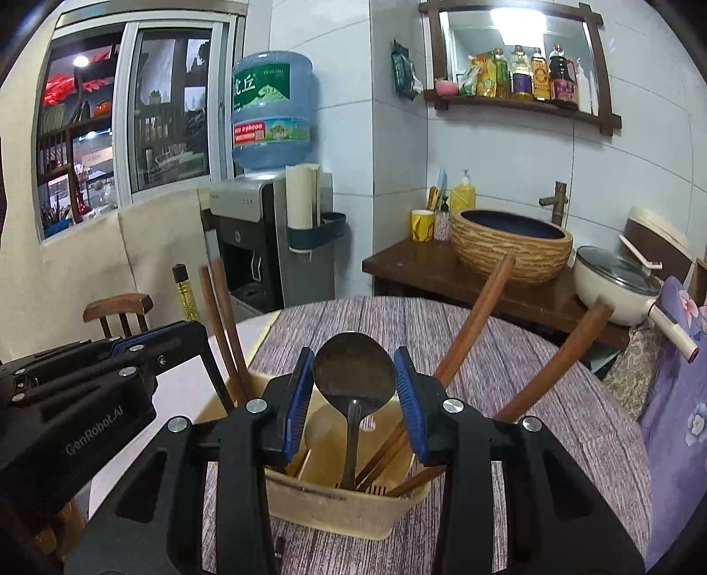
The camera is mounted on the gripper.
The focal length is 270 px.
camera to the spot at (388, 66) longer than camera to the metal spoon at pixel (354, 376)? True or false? true
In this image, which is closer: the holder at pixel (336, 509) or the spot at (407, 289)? the holder at pixel (336, 509)
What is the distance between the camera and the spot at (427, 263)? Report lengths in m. 0.77 m
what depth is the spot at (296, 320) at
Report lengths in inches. 20 in
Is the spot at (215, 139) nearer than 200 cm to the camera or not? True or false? true
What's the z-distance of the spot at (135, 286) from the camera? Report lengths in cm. 67 cm
